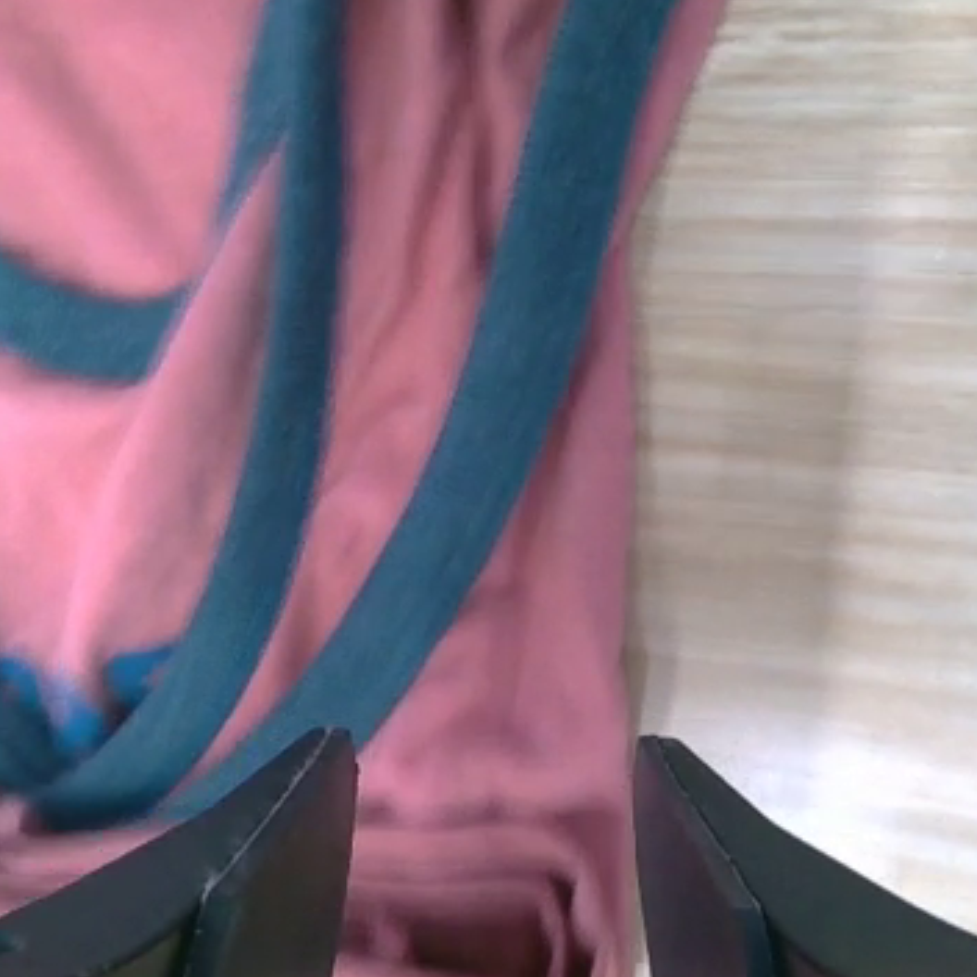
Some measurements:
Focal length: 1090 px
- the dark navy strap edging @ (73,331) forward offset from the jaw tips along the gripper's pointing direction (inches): 3.5
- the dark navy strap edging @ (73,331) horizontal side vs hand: left
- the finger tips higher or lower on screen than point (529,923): higher
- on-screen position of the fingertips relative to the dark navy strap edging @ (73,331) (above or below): below
